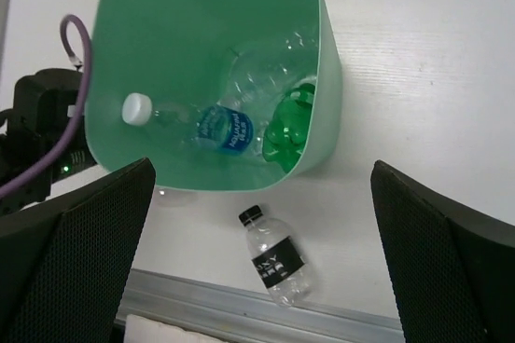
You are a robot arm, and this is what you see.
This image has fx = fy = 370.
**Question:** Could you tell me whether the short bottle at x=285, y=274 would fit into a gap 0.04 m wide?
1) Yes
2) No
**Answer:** 2

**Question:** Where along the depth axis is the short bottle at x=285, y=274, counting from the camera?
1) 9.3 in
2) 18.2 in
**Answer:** 2

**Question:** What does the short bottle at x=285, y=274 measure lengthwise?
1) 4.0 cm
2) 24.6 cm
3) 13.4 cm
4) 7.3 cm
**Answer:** 3

